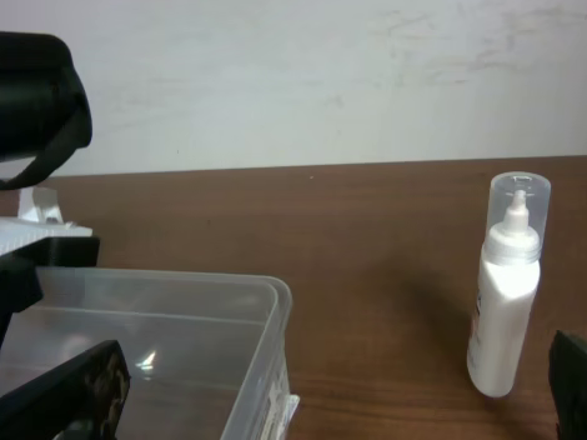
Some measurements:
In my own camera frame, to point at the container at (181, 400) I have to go down.
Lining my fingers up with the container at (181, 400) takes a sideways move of 9.9 cm left.
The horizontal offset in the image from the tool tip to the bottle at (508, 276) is 10.2 cm right.
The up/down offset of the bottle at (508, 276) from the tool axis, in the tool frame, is 5.2 cm down.
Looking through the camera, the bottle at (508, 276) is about 22.1 cm away.
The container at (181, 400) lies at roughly 28.5 cm from the camera.
